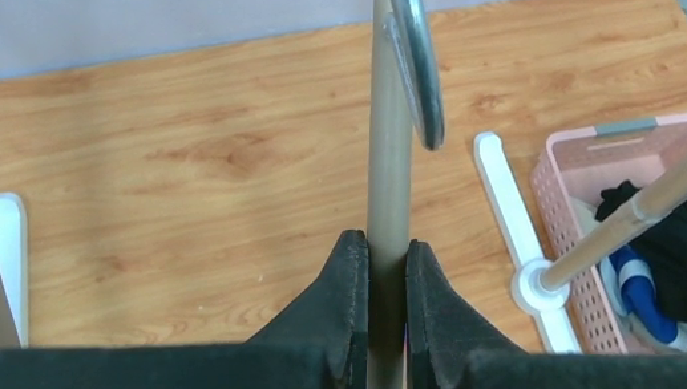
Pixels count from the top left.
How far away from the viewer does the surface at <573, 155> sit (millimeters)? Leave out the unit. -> 638
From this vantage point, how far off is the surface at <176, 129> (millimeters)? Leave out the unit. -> 657
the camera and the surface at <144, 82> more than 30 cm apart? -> yes
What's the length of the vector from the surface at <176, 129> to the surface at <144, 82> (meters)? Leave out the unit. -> 0.072
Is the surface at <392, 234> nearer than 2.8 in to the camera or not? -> no
